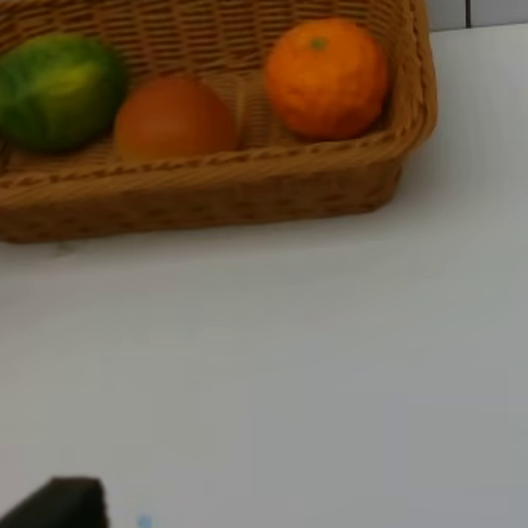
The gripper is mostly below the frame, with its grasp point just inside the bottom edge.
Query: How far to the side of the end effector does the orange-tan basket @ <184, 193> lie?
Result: 4.9 in left
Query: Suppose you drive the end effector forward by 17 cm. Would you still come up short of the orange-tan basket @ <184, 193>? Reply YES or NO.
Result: YES
